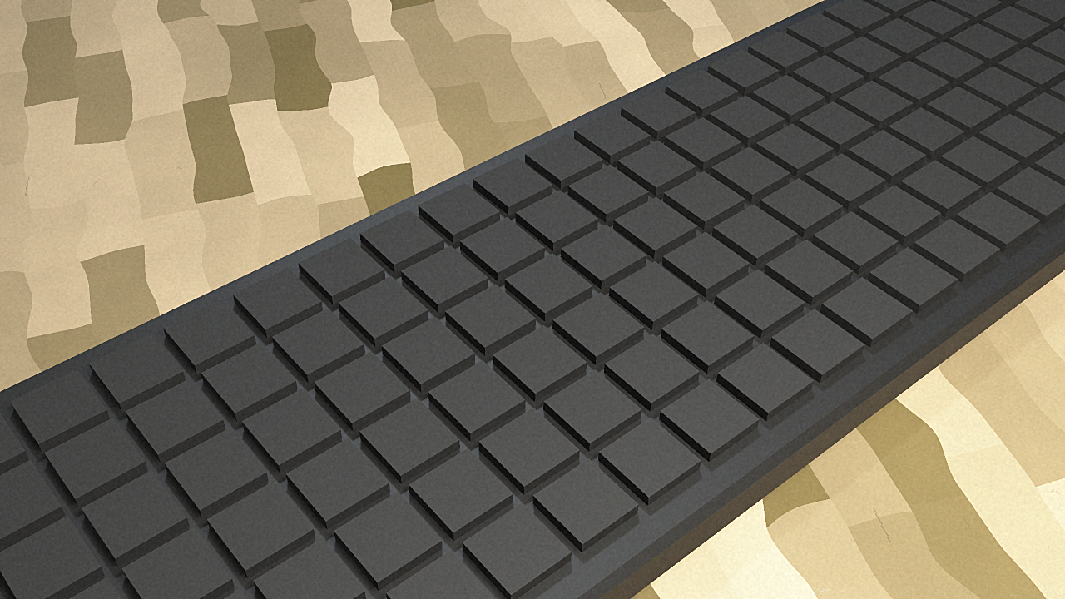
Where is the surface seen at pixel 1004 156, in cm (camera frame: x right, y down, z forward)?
(13.8, -4.2, 34.1)

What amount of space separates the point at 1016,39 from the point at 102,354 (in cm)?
30.5

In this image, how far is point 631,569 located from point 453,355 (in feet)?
0.225

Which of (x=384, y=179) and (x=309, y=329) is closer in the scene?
(x=309, y=329)

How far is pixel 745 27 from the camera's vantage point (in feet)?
1.389

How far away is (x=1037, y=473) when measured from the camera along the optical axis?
278mm

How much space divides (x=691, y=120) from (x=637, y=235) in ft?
0.197

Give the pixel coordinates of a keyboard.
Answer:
(567, 333)

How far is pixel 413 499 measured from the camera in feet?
0.826

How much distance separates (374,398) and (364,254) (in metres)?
0.050

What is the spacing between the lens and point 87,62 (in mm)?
398

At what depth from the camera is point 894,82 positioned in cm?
36.8

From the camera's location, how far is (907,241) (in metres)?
0.317

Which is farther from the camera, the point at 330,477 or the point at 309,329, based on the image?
the point at 309,329

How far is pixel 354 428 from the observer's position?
264 mm

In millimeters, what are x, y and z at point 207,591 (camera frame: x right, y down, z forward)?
(-64, 58, 231)

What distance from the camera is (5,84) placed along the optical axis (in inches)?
15.25

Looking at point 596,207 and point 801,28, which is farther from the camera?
point 801,28
